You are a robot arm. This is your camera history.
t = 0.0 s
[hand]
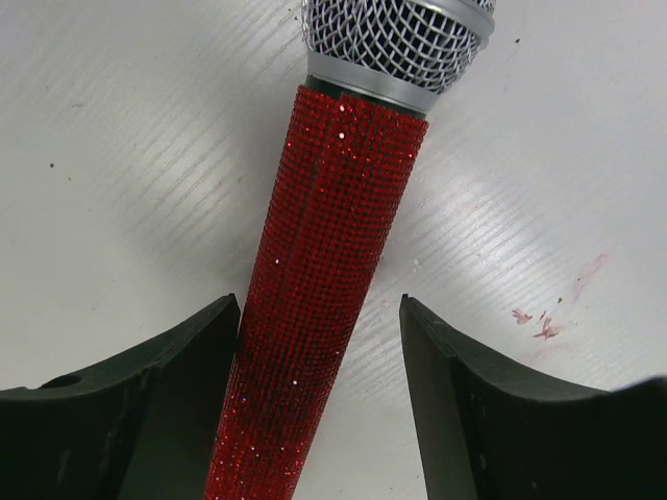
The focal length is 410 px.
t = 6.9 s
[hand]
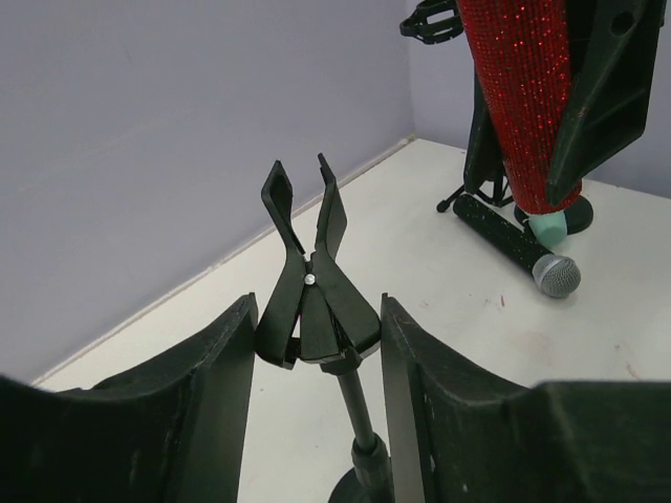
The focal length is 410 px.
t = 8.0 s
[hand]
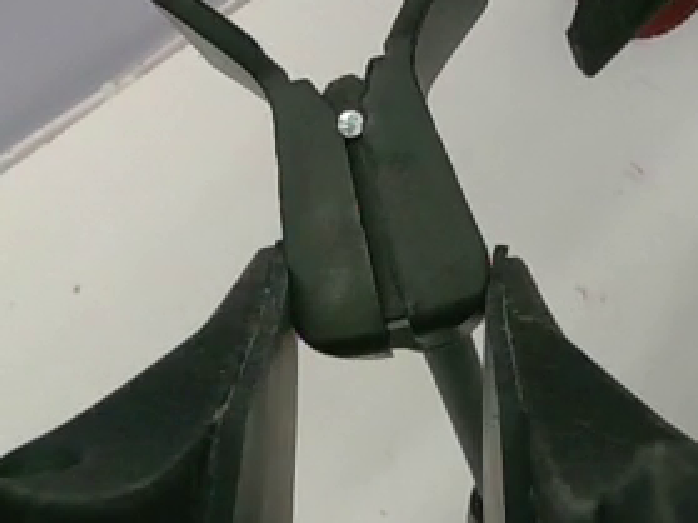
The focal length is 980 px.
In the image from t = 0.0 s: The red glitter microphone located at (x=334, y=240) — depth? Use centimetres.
11.3 cm
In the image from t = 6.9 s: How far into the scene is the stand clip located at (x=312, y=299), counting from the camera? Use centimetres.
14.4 cm
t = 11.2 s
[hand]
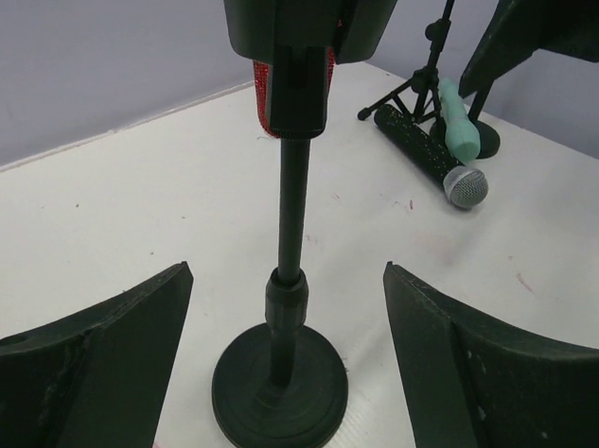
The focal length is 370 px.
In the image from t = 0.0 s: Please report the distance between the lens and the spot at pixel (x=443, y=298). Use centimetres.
17.1 cm
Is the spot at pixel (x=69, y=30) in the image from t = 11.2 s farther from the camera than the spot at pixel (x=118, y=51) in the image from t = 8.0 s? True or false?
false
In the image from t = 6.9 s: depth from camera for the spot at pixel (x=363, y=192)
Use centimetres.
78.0 cm
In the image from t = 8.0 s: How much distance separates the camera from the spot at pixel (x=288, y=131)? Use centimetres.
14.1 cm
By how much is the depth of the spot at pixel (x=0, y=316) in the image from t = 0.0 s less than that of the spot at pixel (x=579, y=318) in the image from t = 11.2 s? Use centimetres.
20.2 cm
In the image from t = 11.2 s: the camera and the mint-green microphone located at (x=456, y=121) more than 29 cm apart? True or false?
true
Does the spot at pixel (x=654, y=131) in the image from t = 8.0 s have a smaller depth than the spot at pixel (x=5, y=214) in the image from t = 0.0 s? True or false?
false
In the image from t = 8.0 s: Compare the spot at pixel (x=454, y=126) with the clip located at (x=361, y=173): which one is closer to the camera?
the clip located at (x=361, y=173)
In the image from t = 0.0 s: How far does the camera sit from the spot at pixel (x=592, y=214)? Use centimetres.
16.1 cm
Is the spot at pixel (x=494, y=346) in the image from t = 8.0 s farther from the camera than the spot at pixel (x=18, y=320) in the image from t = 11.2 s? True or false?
false
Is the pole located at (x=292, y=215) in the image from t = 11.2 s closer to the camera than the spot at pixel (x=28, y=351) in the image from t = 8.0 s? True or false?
true
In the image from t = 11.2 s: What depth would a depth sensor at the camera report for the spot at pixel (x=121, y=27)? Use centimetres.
50.5 cm
